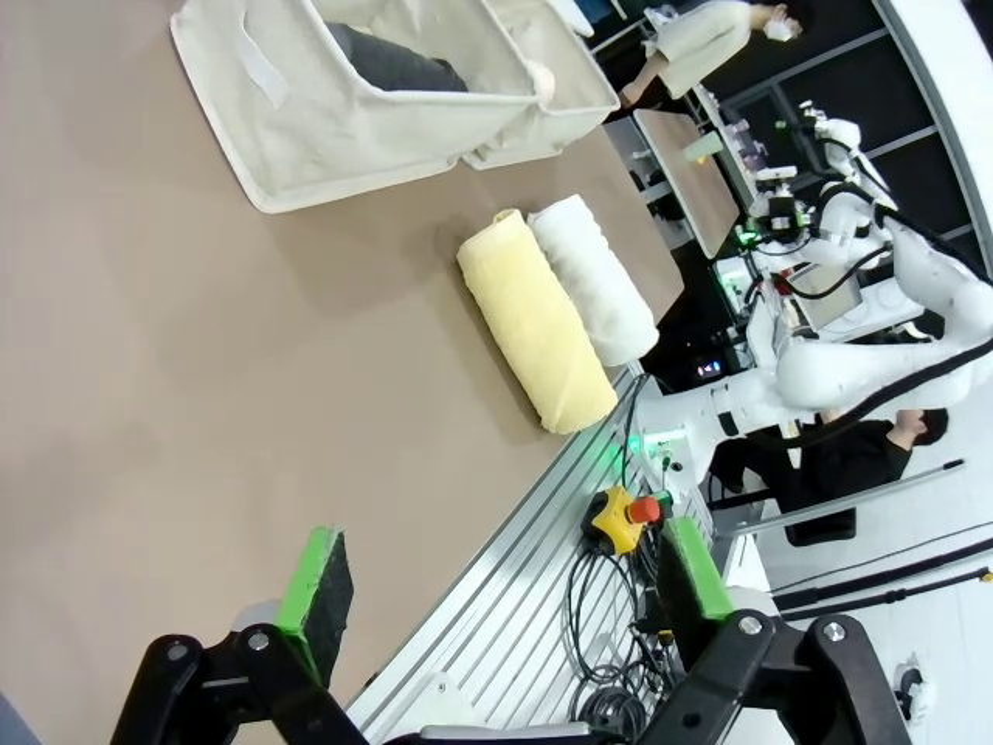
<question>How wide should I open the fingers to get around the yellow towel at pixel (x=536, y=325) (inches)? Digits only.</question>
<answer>3.1</answer>
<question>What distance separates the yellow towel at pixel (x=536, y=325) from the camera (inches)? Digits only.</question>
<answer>20.3</answer>
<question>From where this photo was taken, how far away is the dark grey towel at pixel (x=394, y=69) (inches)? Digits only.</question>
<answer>17.2</answer>
